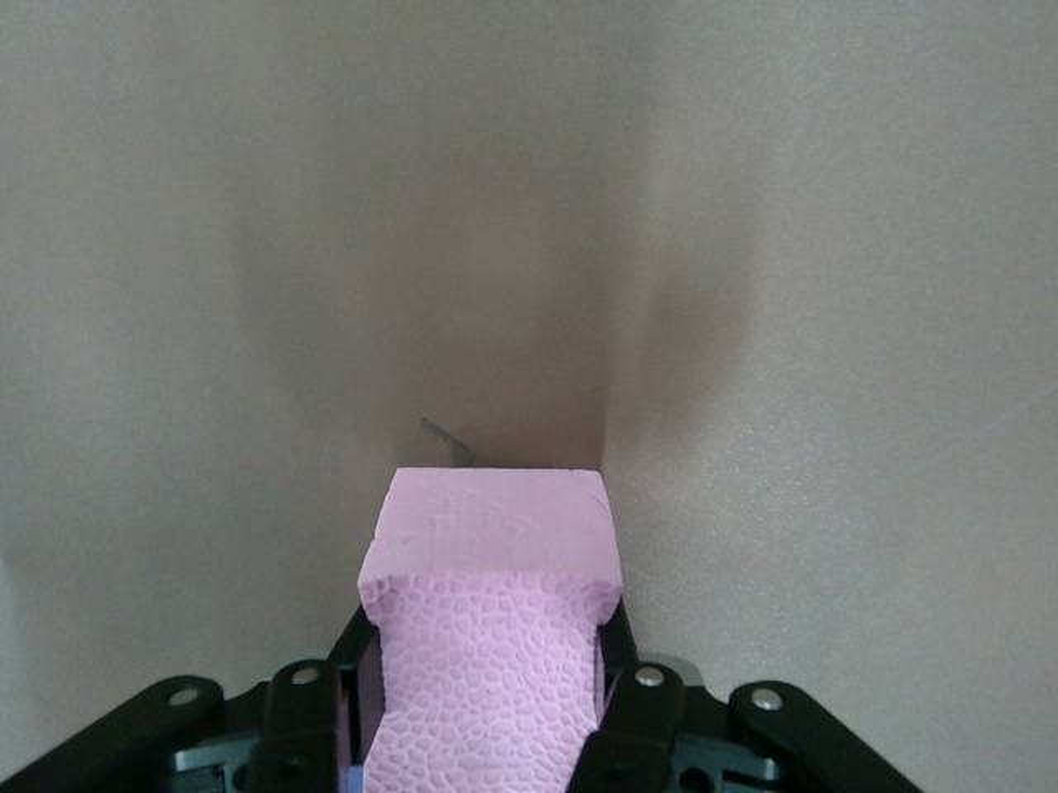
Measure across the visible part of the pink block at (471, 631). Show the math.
Real size ~ 4.6 cm
Opposite edges: (381, 631), (595, 631)
Size in pixels = 595 - 381 = 214 px
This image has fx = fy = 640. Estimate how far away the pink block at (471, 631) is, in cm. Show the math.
Depth = focal length * real size / size in pixels = 640 * 4.6 / 214 = 13.8 cm
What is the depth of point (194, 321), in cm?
20.1
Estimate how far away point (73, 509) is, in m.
0.231
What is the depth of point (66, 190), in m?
0.197
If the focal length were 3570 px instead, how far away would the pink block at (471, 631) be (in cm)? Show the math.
Depth = focal length * real size / size in pixels = 3570 * 4.6 / 214 = 76.7 cm
